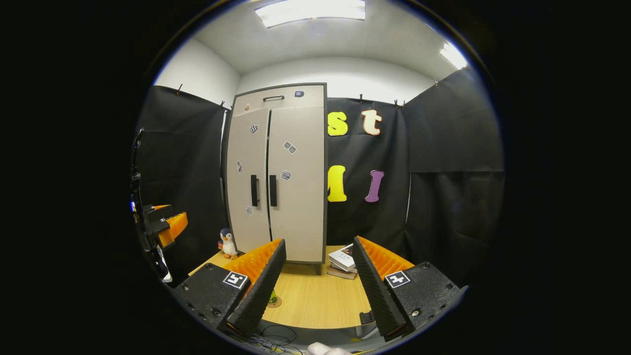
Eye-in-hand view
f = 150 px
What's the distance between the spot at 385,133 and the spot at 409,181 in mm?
About 526 mm
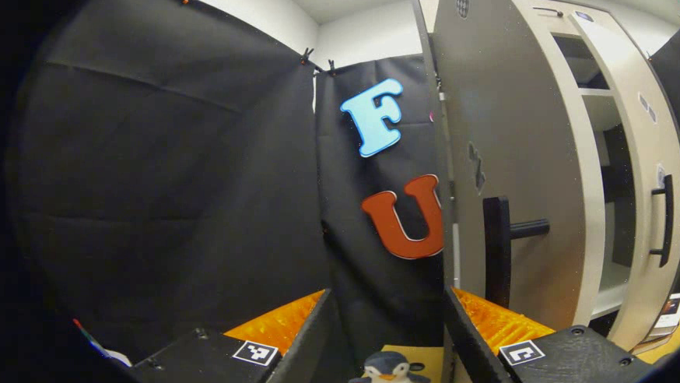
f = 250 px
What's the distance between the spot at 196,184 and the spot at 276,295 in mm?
About 483 mm
